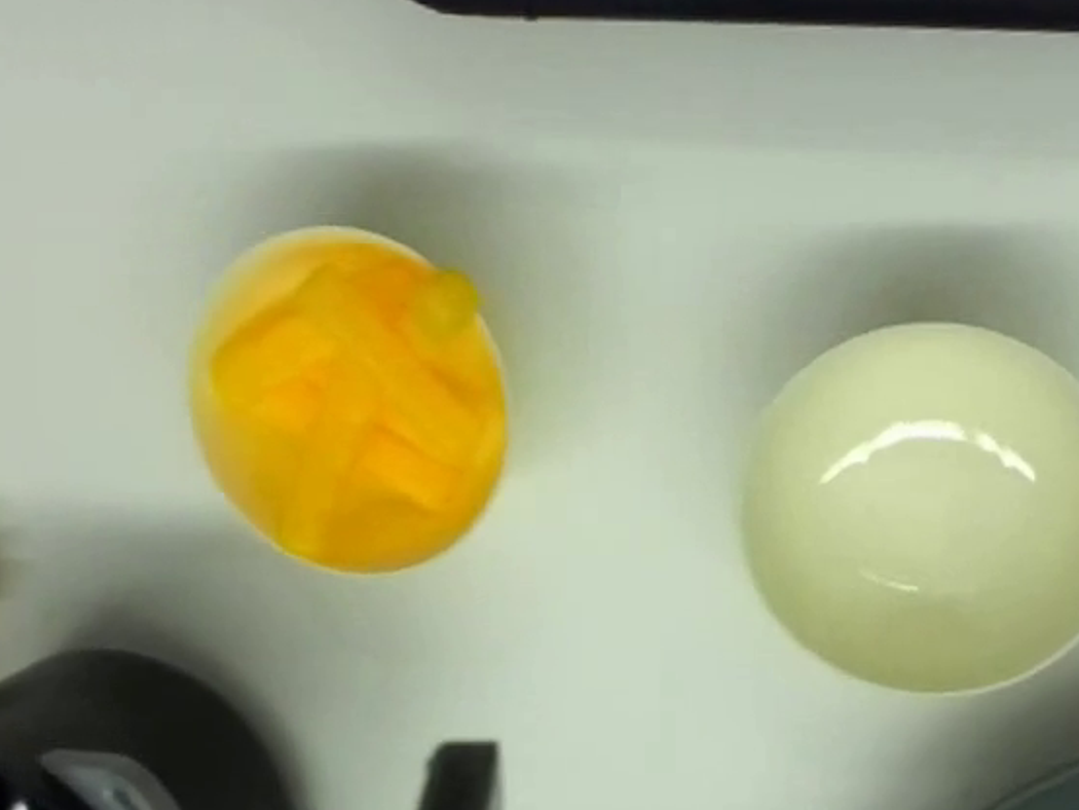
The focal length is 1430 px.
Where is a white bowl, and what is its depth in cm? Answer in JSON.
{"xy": [931, 472], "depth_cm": 34.3}
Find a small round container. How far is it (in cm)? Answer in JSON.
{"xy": [351, 419], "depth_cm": 33.2}
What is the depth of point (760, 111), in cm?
32.3
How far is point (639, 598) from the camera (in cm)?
37.5
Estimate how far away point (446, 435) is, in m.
0.329
